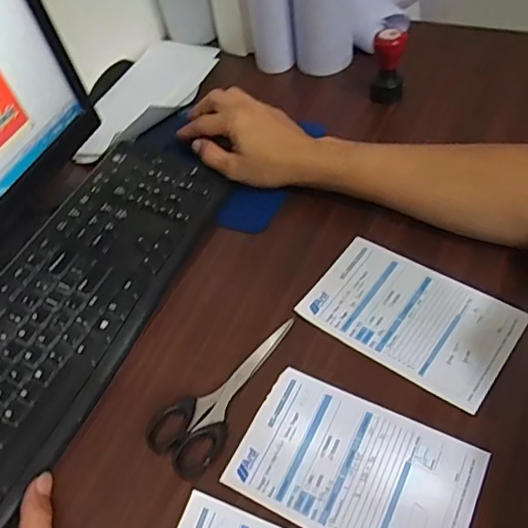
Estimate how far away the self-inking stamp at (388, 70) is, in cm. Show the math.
Edges: (391, 28), (384, 104)
True span across the view ≈ 8.5 cm
Span in pixels = √((391 - 384)² + (104 - 28)²) = 76 px
Focal length ≈ 530 px
Depth = focal length × true span / span in pixels = 530 × 8.5 / 76 = 59.3 cm
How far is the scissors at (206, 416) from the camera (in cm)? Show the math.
Edges: (291, 318), (165, 455)
True span across the view ≈ 15.2 cm
Span in pixels = √((291 - 165)² + (455 - 318)²) = 186 px
Depth = focal length × true span / span in pixels = 530 × 15.2 / 186 = 43.3 cm
